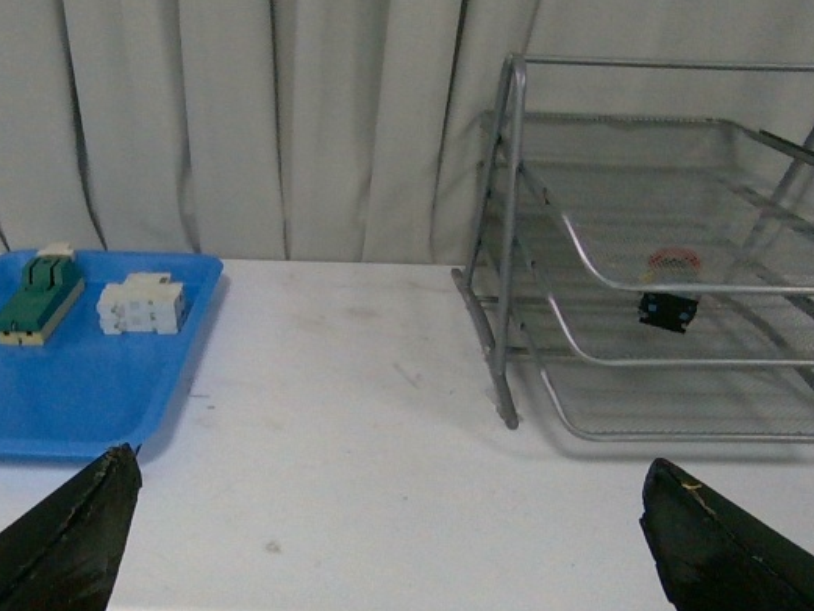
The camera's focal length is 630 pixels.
- Does the white terminal block at x=146, y=303 measure more than 200 millimetres in width?
A) No
B) Yes
- A)
- The camera is staying still. Which way should the white terminal block at x=146, y=303 move so it's centred from side to side in the photo?
A) left
B) right
- B)
